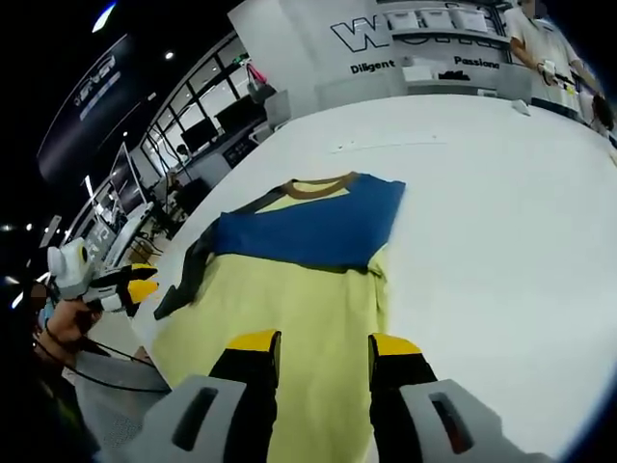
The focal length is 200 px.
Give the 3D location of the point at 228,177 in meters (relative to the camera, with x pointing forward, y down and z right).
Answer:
(0.667, -0.237, -0.336)

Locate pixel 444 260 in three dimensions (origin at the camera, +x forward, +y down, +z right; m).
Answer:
(0.180, 0.020, 0.127)

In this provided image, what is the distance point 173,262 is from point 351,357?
468 millimetres

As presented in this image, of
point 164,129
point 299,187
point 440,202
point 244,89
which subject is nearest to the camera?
point 440,202

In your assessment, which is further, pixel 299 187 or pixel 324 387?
pixel 299 187

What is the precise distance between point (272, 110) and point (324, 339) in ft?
7.895

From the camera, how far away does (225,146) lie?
1.840 meters

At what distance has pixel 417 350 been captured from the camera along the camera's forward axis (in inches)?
3.22

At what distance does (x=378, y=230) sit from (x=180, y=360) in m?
0.325

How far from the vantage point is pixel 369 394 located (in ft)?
0.406

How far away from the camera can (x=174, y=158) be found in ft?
13.502

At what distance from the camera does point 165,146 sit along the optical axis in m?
3.861

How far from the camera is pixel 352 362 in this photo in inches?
5.84

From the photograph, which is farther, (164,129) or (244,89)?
(164,129)

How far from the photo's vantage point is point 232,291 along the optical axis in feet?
0.849

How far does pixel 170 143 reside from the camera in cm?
379.3

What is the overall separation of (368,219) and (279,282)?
5.28 inches
